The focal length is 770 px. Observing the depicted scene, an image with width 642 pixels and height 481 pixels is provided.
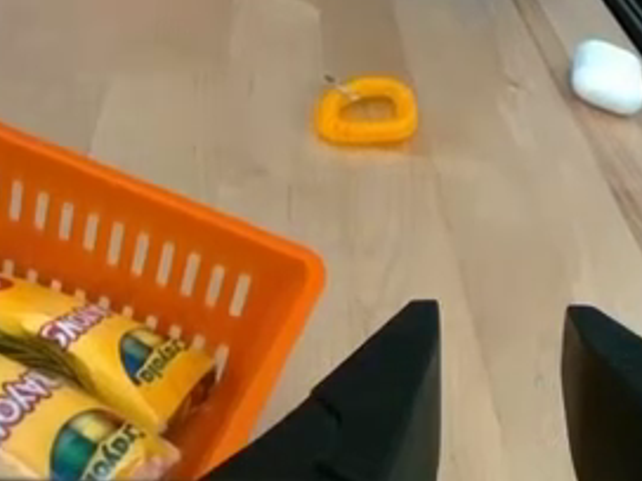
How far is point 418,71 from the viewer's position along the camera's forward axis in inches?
16.79

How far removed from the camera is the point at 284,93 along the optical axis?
0.377 metres

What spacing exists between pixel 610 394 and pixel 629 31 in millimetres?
570

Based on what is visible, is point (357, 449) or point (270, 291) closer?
point (357, 449)

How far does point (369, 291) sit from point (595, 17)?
403 millimetres

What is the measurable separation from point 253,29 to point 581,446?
0.365 m

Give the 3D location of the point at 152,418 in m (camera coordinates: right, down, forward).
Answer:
(-0.042, 0.045, 0.206)

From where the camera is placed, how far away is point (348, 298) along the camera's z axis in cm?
28.0

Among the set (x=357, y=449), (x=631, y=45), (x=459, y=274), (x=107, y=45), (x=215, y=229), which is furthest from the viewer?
(x=631, y=45)

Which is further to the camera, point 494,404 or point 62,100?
point 62,100

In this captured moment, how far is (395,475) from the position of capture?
0.063 meters

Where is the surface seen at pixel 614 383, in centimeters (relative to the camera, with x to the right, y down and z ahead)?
(3.2, 1.6, 8.0)

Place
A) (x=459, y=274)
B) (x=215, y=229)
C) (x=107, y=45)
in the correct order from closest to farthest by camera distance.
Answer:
(x=215, y=229), (x=459, y=274), (x=107, y=45)

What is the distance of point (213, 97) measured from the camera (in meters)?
0.361

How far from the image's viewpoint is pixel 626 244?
0.347 m

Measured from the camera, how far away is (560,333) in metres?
0.294

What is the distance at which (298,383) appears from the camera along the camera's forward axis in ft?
0.825

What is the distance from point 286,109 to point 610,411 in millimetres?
299

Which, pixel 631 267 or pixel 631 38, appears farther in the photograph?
pixel 631 38

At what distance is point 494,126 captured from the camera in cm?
39.7

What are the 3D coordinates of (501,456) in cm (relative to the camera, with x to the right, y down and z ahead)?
(5.9, 7.0, 24.6)

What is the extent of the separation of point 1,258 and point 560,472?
0.189m

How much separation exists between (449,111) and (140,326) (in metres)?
0.223
